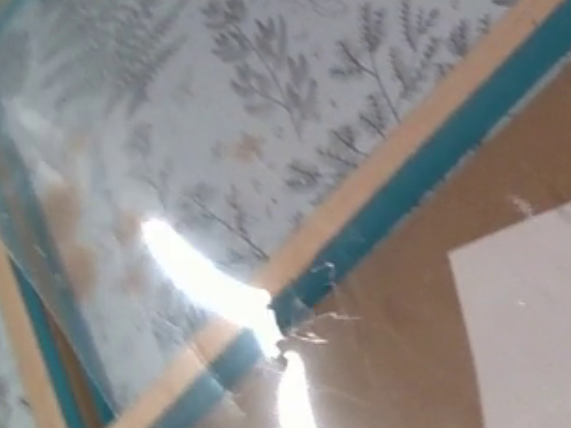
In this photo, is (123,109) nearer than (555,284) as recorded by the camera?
No

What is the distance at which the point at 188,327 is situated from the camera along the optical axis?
33.2 cm

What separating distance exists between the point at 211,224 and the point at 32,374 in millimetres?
96

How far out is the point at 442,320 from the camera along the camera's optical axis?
0.250 meters

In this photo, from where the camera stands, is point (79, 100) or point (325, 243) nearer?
point (325, 243)

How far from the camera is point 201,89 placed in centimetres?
38.1

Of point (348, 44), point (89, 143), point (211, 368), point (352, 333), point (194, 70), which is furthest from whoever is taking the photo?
point (89, 143)

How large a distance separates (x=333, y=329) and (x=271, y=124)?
102mm

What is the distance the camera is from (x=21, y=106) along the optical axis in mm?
480

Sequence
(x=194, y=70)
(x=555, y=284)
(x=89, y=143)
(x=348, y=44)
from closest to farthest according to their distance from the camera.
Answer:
(x=555, y=284) < (x=348, y=44) < (x=194, y=70) < (x=89, y=143)

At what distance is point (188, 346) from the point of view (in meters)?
0.298

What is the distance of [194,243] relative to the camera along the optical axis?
0.347 metres

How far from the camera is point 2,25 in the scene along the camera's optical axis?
20.79 inches

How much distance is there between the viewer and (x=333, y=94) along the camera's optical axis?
325 mm

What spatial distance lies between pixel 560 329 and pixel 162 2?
0.283 meters

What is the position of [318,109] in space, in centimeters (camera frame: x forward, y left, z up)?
(32.7, -1.4, 4.1)

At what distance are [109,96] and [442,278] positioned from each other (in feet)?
0.759

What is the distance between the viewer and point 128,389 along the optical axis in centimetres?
34.2

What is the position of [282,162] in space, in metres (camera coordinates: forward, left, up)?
(0.330, 0.000, 0.020)

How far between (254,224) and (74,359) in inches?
4.12

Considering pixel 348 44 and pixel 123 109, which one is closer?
pixel 348 44

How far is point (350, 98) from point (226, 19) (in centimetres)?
9.6

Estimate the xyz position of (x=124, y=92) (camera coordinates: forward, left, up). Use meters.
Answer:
(0.420, 0.075, 0.058)
